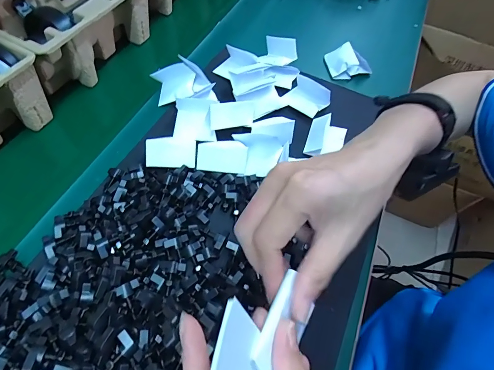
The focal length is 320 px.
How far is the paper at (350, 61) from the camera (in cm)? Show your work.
Endpoints: (347, 41), (365, 74)
Actual size ≈ 6.3 cm
Size in the image = √((365 − 347)² + (74 − 41)²) = 38 px
Depth = focal length × actual size ÷ size in the image = 320 × 6.3 ÷ 38 = 53.1 cm
